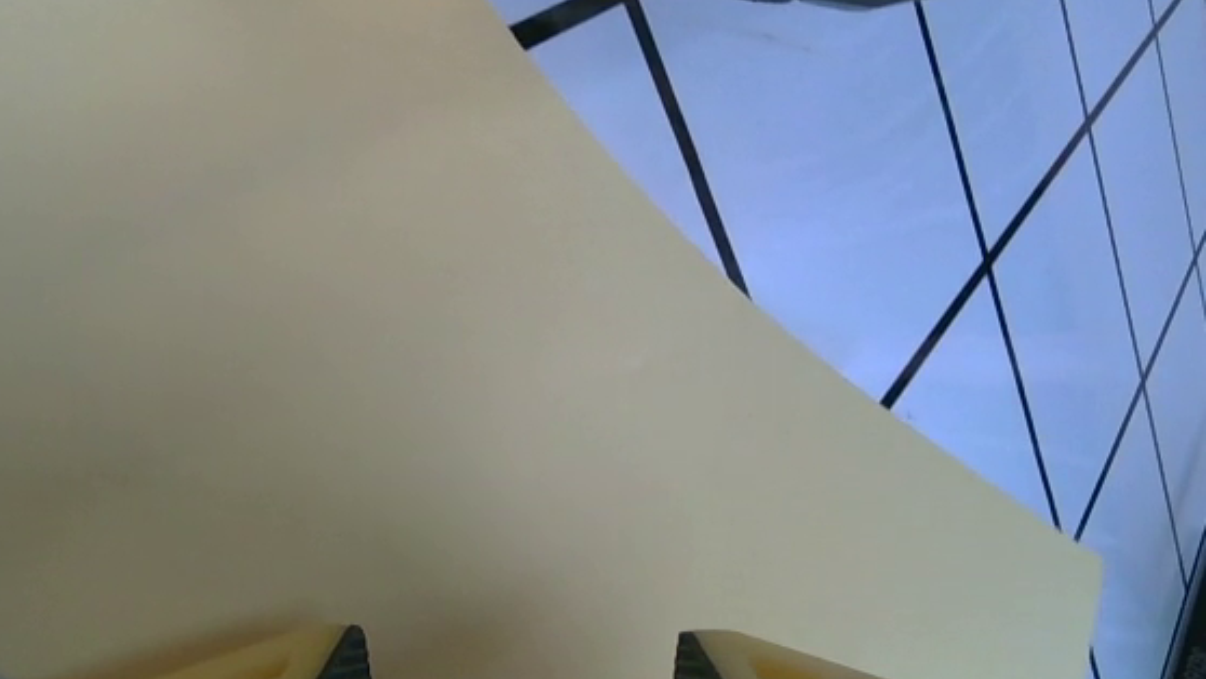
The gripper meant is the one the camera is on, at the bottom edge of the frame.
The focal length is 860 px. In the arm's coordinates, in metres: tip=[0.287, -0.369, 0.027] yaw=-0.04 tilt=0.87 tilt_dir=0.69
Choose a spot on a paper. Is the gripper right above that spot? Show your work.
Paper: pixel (258, 312)
Spot straight below the gripper: (430, 638)
Offset right in the picture ≈ -0.025 m
Offset up in the picture ≈ 0.039 m
Picture right, in the arm's axes = (cos(yaw), sin(yaw)) = (cos(-0.04), sin(-0.04)) = (0.999, -0.040)
Picture up, in the arm's axes = (-sin(yaw), cos(yaw)) = (0.040, 0.999)
Move = offset right * picture right + offset up * picture up = -0.025 * (0.999, -0.040) + 0.039 * (0.040, 0.999) = (-0.023, 0.040) m
Goal = tip + move = (0.287, -0.369) + (-0.023, 0.040) = (0.264, -0.329) m
Length of the move = sqrt((-0.023)^2 + 0.040^2) = 0.046 m
Lined up (within 0.02 m)? 0.046 >= 0.02, so no
